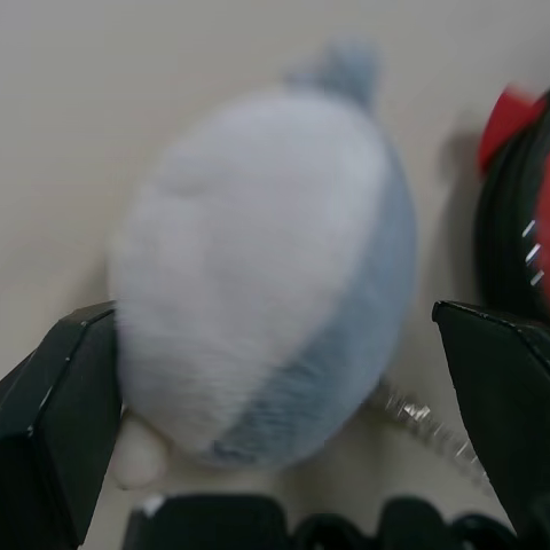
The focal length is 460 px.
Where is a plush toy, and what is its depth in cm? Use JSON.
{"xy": [265, 251], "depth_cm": 7.7}
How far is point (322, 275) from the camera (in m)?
0.07
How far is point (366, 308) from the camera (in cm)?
7.7
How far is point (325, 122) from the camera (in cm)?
8.8
